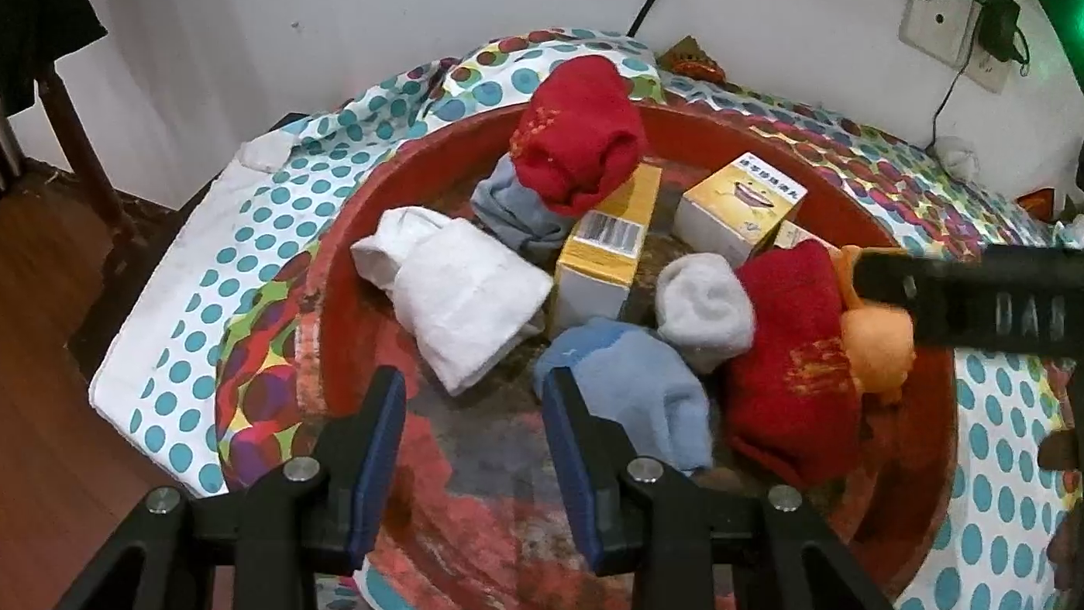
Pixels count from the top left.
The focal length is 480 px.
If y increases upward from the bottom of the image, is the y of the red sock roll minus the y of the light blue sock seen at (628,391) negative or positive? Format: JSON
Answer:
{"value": "positive"}
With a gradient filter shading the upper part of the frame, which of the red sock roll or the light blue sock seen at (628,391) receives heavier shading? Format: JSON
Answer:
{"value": "the red sock roll"}
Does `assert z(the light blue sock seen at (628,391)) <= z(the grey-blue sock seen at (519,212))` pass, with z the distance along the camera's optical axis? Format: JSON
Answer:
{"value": "yes"}
